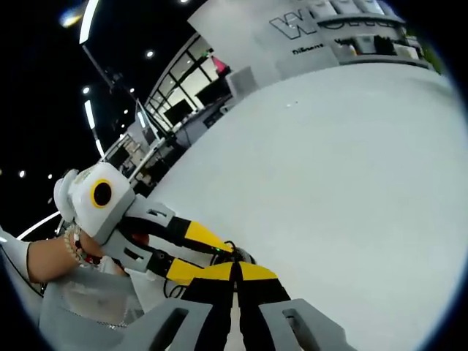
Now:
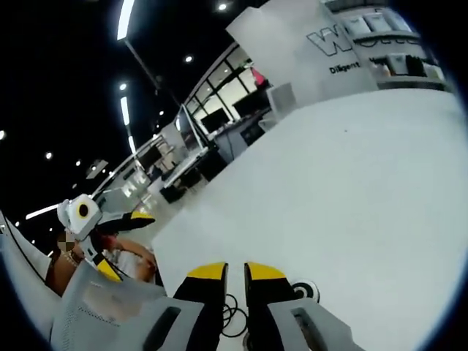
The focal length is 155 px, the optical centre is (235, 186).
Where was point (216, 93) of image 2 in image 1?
[179, 85]
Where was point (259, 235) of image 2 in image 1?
[204, 211]
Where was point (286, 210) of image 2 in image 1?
[229, 183]
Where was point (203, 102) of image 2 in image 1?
[167, 96]
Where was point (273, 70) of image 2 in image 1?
[234, 56]
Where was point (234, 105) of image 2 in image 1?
[197, 95]
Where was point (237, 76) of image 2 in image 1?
[199, 66]
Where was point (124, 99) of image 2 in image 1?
[88, 102]
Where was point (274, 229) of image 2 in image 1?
[218, 203]
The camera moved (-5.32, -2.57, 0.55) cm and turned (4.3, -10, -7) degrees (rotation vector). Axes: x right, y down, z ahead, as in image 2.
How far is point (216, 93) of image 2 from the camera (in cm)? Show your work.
Same point in image 1: (179, 85)
Lens distortion: too large to triangulate
Depth: about 373.5 cm
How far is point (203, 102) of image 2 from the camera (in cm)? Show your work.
Same point in image 1: (167, 96)
Lens distortion: too large to triangulate
Depth: about 427.3 cm
